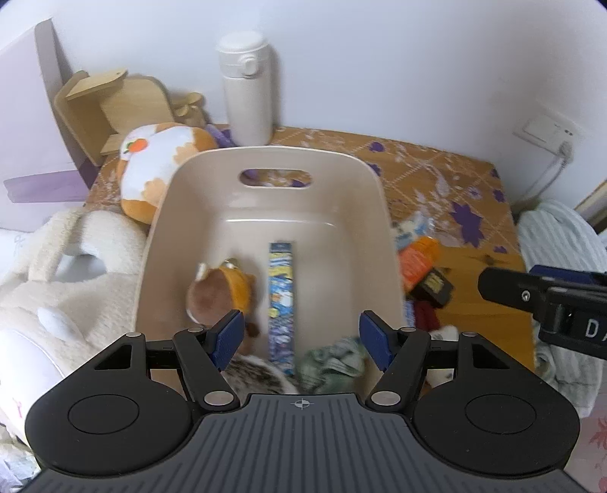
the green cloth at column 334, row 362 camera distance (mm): 254
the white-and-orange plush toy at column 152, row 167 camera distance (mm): 270
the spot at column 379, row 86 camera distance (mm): 361
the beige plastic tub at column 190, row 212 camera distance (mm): 290
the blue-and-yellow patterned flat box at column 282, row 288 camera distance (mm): 307
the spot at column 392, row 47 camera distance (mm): 298
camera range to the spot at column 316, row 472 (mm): 40
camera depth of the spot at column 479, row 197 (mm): 415
